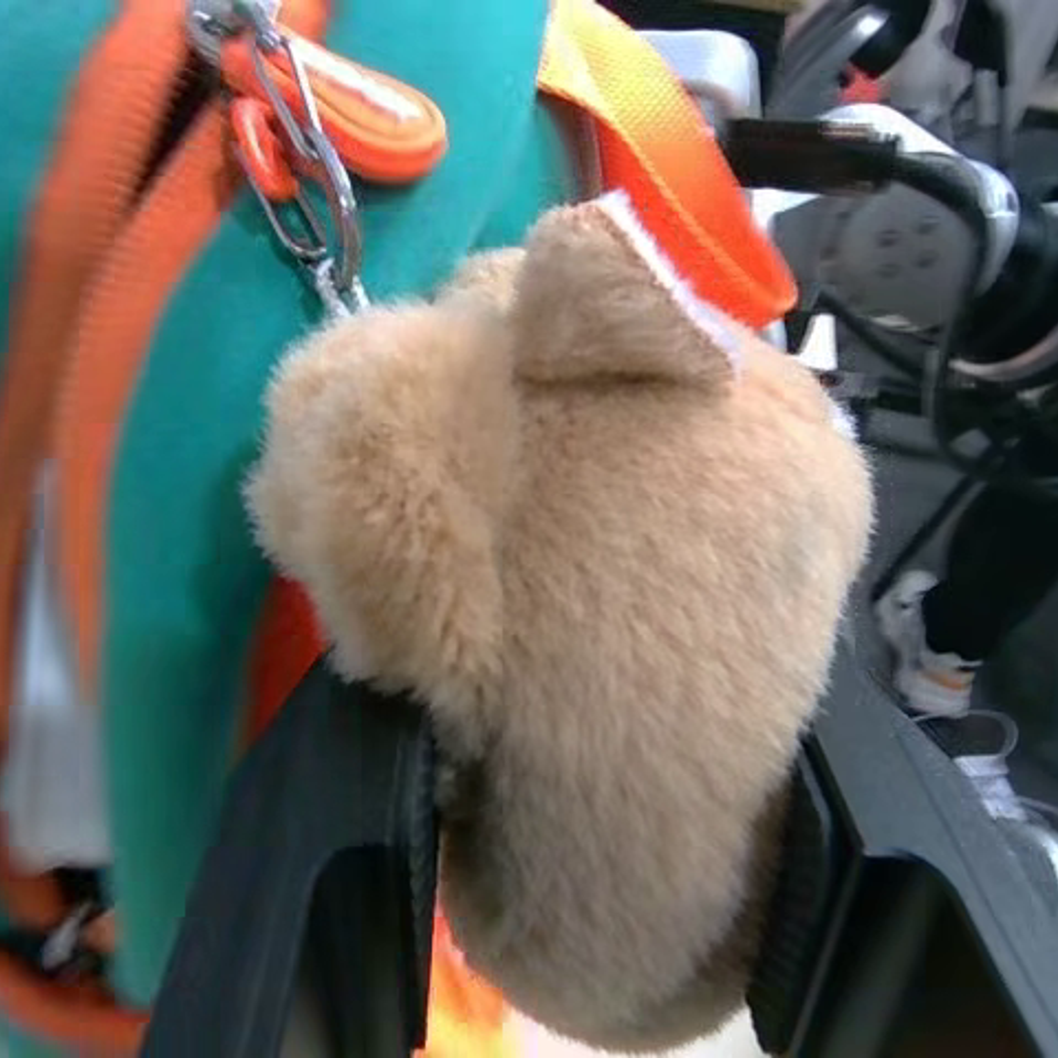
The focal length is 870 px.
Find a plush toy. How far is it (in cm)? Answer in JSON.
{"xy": [563, 508], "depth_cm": 6.7}
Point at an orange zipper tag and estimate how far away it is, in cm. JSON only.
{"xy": [386, 131], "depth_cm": 9.4}
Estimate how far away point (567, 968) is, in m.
0.070
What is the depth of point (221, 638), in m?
0.090
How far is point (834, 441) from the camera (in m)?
0.072
